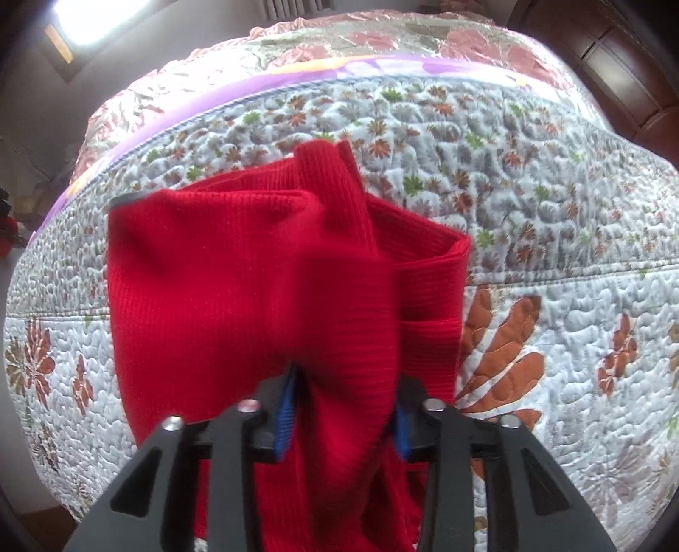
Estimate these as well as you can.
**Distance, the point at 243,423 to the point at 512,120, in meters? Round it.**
0.24m

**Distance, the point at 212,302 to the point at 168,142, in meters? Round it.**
0.16m

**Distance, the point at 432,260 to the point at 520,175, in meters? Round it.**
0.10m

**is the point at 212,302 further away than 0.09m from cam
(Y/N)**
Y

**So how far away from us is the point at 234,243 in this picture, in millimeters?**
124mm

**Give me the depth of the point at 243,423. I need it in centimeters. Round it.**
7cm

